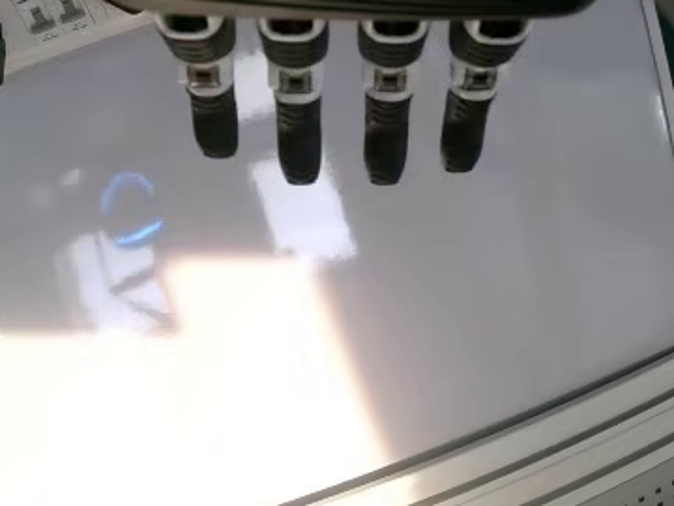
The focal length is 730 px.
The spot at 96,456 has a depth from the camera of 25 inches.
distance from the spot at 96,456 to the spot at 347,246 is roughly 12 inches
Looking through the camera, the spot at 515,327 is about 26 inches away.
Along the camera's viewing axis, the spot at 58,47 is 19 inches out.
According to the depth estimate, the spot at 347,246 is 24 inches from the camera.
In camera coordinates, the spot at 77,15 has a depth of 18 inches.
